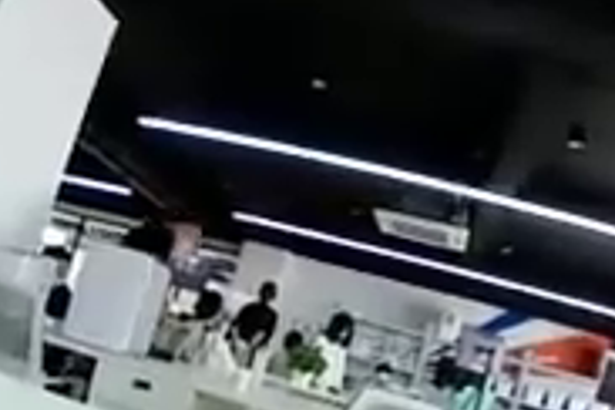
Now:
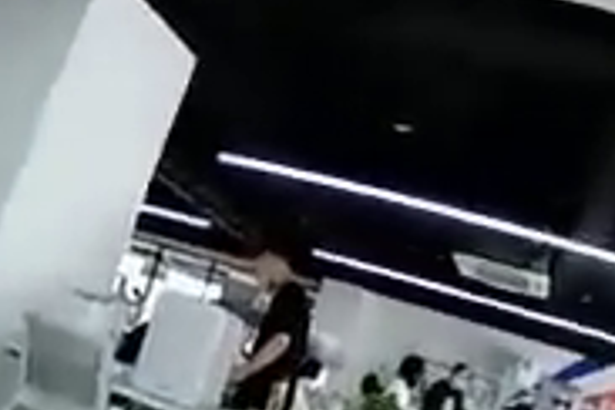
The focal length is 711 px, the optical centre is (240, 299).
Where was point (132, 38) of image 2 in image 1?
[56, 3]
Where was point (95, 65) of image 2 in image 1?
[20, 30]
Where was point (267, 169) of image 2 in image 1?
[188, 132]
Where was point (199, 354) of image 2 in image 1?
[127, 305]
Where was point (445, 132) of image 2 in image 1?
[363, 89]
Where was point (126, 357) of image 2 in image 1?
[55, 311]
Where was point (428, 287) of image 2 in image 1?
[348, 245]
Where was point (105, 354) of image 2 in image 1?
[37, 306]
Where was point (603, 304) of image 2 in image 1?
[522, 255]
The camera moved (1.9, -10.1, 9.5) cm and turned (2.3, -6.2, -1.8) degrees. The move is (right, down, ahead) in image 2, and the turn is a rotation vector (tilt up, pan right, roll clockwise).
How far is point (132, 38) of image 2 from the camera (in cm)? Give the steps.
Match in image 1: (56, 3)
Lens distortion: too large to triangulate
Depth by eye ≈ 348.9 cm
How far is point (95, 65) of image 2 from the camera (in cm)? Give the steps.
Match in image 1: (20, 30)
Lens distortion: too large to triangulate
Depth by eye ≈ 328.2 cm
